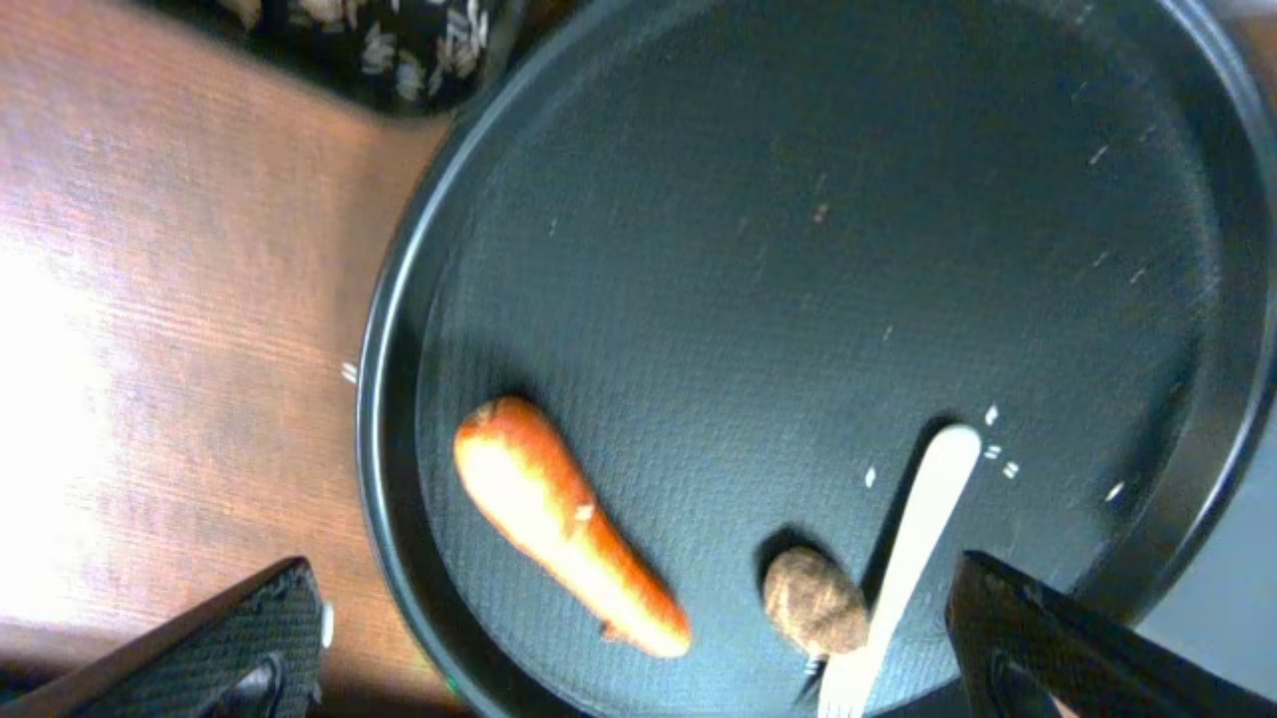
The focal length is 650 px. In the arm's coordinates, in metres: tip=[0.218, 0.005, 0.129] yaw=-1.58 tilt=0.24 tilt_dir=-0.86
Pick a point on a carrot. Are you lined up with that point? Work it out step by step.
Carrot: pixel (525, 485)
Where the gripper would land: (566, 340)
Error right in the image ≈ -0.017 m
Error up in the image ≈ -0.041 m
Image right, in the arm's axes = (cos(yaw), sin(yaw)) = (cos(-1.58), sin(-1.58)) = (-0.009, -1.000)
Image up, in the arm's axes = (-sin(yaw), cos(yaw)) = (1.000, -0.009)
Move = error right * image right + error up * image up = -0.017 * (-0.009, -1.000) + (-0.041) * (1.000, -0.009) = (-0.041, 0.017) m
New position = tip + move = (0.218, 0.005) + (-0.041, 0.017) = (0.177, 0.022) m
Length of the move = sqrt((-0.041)^2 + 0.017^2) = 0.044 m
Lined up (within 0.02 m)? 0.044 >= 0.02, so no
